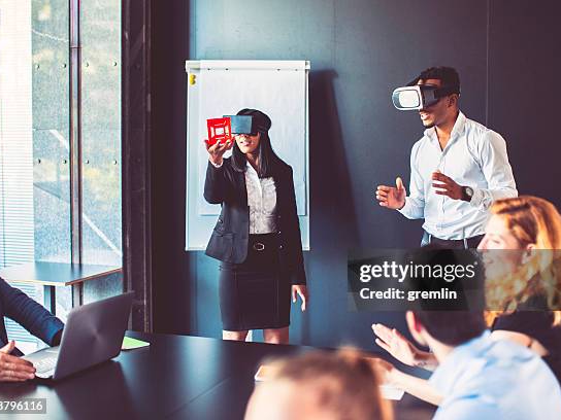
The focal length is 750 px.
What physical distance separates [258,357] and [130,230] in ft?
7.99

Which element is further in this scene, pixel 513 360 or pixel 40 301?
pixel 40 301

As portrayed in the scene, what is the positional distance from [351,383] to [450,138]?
3237 millimetres

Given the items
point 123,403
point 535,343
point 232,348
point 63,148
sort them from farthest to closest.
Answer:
point 63,148 → point 232,348 → point 123,403 → point 535,343

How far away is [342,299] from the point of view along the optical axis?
4.92 m

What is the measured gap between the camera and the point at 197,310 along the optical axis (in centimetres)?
521

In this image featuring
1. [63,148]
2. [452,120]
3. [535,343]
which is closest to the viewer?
[535,343]

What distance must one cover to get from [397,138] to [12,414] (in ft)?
10.2

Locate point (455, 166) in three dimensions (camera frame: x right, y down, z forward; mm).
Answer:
(961, -241, 4085)

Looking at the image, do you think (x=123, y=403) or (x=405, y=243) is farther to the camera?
(x=405, y=243)

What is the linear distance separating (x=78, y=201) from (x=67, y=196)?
0.10 m

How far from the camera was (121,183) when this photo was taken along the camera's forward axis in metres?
4.91

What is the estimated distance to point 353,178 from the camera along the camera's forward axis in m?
4.81

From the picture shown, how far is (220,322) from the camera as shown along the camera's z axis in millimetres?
5155

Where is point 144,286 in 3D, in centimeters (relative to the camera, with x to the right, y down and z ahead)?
(-91, 51, 500)

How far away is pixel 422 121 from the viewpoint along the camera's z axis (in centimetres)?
459

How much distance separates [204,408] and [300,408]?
119 cm

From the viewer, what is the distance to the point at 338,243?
4882 mm

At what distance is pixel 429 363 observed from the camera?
2.03 m

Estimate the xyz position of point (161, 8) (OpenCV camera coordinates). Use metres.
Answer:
(-0.80, -1.36, 5.04)

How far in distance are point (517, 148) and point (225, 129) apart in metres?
1.74

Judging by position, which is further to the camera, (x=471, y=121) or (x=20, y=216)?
(x=20, y=216)

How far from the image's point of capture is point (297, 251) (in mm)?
4417
